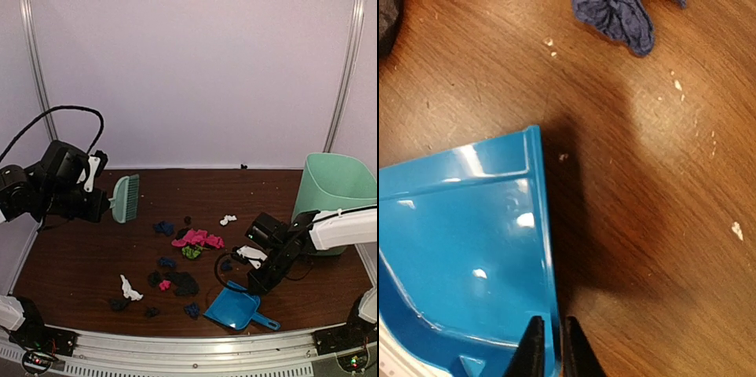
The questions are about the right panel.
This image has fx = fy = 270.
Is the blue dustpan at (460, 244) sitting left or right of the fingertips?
It's left for the blue dustpan at (460, 244).
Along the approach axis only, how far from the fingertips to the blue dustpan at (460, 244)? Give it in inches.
Around 1.1 in to go.
